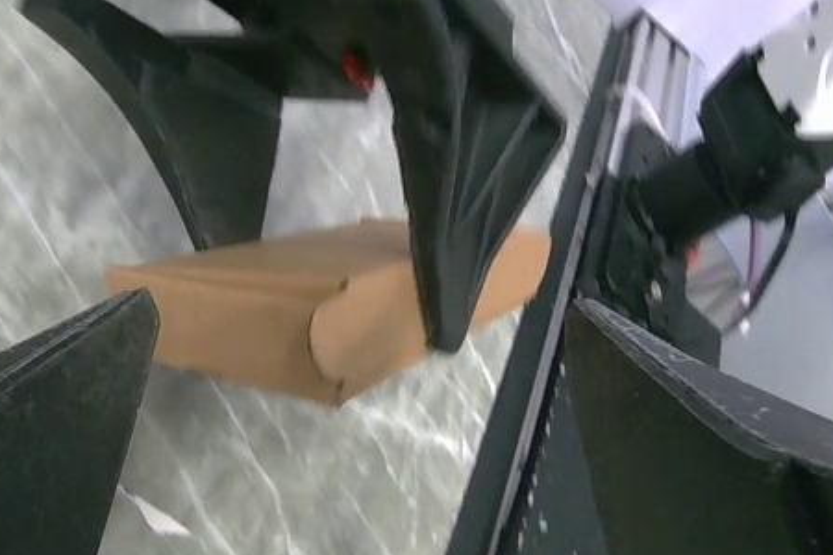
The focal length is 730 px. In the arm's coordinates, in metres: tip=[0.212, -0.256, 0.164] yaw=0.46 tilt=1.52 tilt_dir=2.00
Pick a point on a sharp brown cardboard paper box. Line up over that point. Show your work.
Sharp brown cardboard paper box: at (306, 315)
Spot straight below the gripper: (272, 382)
Gap right in the picture ~ 0.000 m
Gap up in the picture ~ 0.011 m
Picture right, in the arm's axes = (cos(yaw), sin(yaw)) = (cos(0.46), sin(0.46)) = (0.896, 0.444)
Picture up, in the arm's axes = (-sin(yaw), cos(yaw)) = (-0.444, 0.896)
Move = gap right * picture right + gap up * picture up = 0.000 * (0.896, 0.444) + 0.011 * (-0.444, 0.896) = (-0.005, 0.010) m
Target = tip + move = (0.212, -0.256) + (-0.005, 0.010) = (0.207, -0.246) m
Length of the move = sqrt((-0.005)**2 + 0.010**2) = 0.011 m
Lined up to begin with (within 0.02 m)? 0.011 < 0.02, so yes
